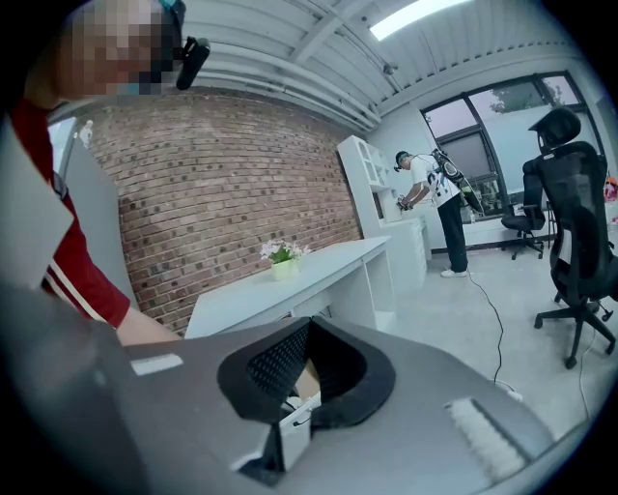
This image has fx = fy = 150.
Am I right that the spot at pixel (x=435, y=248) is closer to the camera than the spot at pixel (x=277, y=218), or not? No
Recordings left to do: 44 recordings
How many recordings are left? 44 recordings
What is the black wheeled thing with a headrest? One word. Chair
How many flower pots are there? One flower pot
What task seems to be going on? Someone in red seems to be working at a grey table with a gripper.
